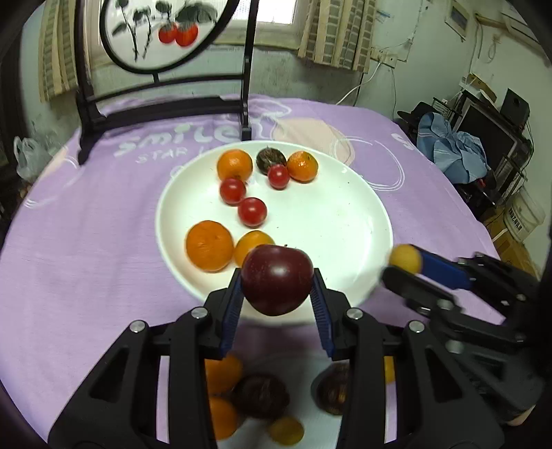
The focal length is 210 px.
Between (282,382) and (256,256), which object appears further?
(282,382)

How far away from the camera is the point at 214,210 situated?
232 millimetres

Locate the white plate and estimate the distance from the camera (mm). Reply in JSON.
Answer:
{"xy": [345, 221], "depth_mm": 247}

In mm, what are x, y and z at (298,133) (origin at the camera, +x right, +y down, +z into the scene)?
(41, -158, 365)

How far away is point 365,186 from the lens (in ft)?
0.850

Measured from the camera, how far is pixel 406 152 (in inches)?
15.26

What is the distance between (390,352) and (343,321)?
2.5cm

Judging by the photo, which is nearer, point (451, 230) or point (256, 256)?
point (256, 256)

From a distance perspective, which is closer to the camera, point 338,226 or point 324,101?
point 338,226

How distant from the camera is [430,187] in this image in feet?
1.071

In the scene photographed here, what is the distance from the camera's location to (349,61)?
677 mm

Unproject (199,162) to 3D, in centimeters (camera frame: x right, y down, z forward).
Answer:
(-9.6, -7.2, 24.8)

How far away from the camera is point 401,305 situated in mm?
186

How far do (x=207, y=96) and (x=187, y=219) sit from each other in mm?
260

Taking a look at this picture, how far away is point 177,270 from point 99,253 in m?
0.120

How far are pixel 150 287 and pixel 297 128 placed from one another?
1.158 ft

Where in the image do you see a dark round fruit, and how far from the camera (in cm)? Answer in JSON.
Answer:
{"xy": [271, 160], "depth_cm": 27.3}

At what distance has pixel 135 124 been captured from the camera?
32.1cm

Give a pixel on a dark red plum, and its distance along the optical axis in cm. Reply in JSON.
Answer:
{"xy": [277, 279], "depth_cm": 9.4}

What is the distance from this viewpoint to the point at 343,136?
37.7 cm
